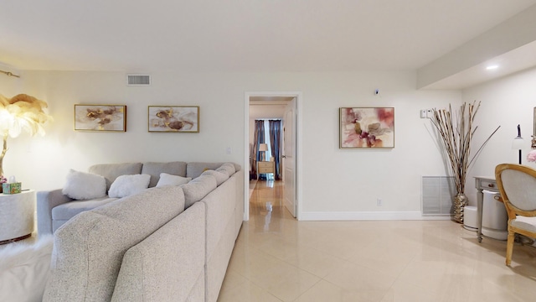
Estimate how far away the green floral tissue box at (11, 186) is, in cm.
278.7
